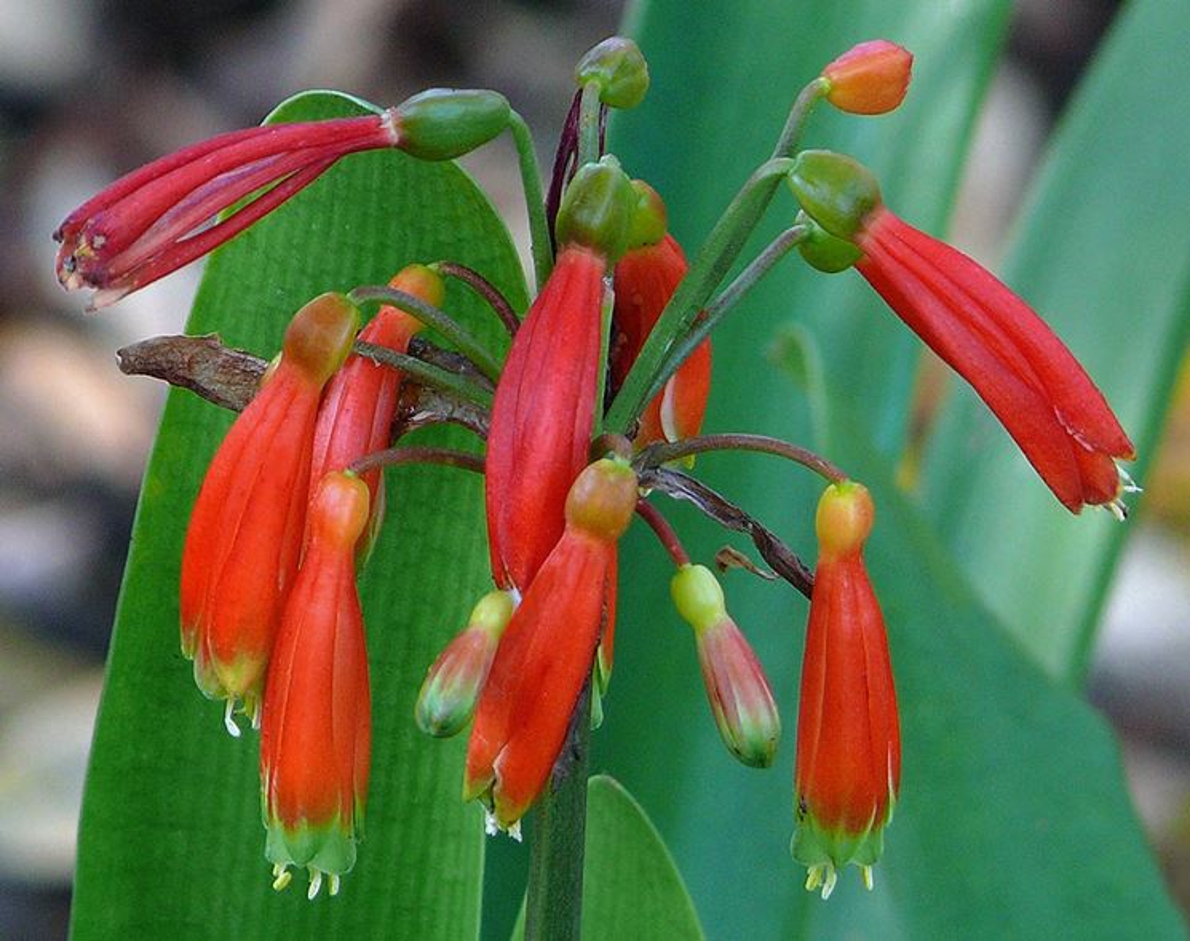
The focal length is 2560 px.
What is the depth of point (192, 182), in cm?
24.7
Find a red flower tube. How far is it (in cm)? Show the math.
Pixel: (237, 173)
Edge pixels: (58, 256), (495, 93)
Span in the image = sqrt((495 - 58)**2 + (256 - 93)**2) = 466 px
Physical span ~ 4.5 cm
Distance from the camera = focal length * physical span / span in the image = 2560 * 4.5 / 466 = 24.7 cm
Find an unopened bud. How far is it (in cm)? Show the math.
Pixel: (729, 670)
Edge pixels: (687, 566), (767, 766)
Span in the image = sqrt((767 - 687)**2 + (766 - 566)**2) = 215 px
Physical span ~ 2.1 cm
Distance from the camera = focal length * physical span / span in the image = 2560 * 2.1 / 215 = 25.0 cm
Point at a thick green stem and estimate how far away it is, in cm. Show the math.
Pixel: (697, 286)
Edge pixels: (607, 427), (780, 158)
Span in the image = sqrt((780 - 607)**2 + (427 - 158)**2) = 320 px
Physical span ~ 3.1 cm
Distance from the camera = focal length * physical span / span in the image = 2560 * 3.1 / 320 = 24.8 cm
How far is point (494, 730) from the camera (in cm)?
23.8
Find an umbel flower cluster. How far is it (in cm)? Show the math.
Pixel: (553, 454)
Edge pixels: (202, 494), (1104, 406)
Span in the image = sqrt((1104 - 202)**2 + (494 - 406)**2) = 906 px
Physical span ~ 8.8 cm
Distance from the camera = focal length * physical span / span in the image = 2560 * 8.8 / 906 = 24.9 cm
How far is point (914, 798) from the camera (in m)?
0.297
